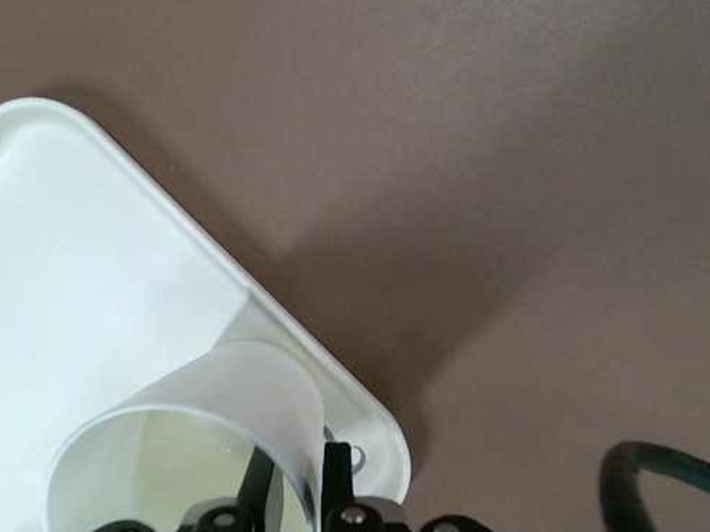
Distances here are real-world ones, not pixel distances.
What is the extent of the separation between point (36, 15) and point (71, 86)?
0.096ft

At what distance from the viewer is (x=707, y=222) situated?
20.0 centimetres

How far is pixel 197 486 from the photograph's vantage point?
21.0cm

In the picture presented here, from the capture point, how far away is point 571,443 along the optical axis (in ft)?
0.722

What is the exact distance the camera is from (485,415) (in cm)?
22.1

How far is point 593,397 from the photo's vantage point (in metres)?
0.216

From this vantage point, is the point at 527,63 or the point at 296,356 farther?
the point at 296,356

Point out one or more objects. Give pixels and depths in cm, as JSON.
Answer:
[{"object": "cup", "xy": [198, 405], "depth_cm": 14.3}, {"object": "tray", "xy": [20, 254], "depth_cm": 22.3}]

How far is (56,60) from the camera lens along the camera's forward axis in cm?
21.1

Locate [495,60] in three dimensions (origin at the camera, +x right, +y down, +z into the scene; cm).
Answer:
(4.9, -7.2, 19.7)

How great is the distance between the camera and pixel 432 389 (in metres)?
0.221

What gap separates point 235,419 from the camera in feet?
0.465

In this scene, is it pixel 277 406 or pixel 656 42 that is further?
pixel 656 42

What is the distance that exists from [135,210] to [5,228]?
2.29 inches

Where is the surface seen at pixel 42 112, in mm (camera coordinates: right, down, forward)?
(-119, -58, 206)

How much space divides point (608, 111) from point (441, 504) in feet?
0.543

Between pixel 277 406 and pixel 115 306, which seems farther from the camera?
pixel 115 306

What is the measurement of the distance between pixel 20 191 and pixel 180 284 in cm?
7.4
